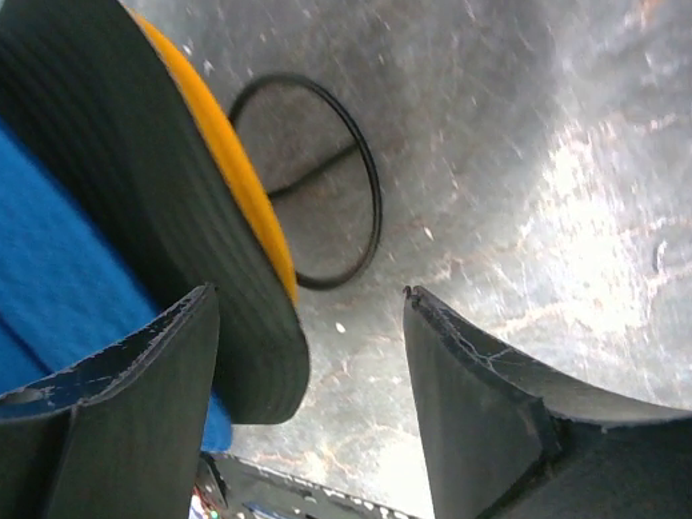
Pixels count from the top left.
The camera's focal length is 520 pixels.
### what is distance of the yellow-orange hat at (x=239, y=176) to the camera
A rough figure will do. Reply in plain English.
The yellow-orange hat at (x=239, y=176) sits about 21 centimeters away.

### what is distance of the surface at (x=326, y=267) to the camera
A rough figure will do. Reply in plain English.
The surface at (x=326, y=267) sits about 35 centimeters away.

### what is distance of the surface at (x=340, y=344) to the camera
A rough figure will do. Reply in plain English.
The surface at (x=340, y=344) sits about 37 centimeters away.

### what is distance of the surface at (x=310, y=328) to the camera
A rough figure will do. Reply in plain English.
The surface at (x=310, y=328) sits about 38 centimeters away.

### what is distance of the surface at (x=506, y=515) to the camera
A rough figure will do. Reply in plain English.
The surface at (x=506, y=515) sits about 7 centimeters away.

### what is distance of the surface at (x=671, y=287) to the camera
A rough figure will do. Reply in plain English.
The surface at (x=671, y=287) sits about 21 centimeters away.

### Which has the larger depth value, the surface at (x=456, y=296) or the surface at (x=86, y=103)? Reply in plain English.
the surface at (x=456, y=296)

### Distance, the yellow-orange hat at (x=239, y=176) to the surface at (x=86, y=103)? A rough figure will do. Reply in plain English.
I get 7 centimeters.

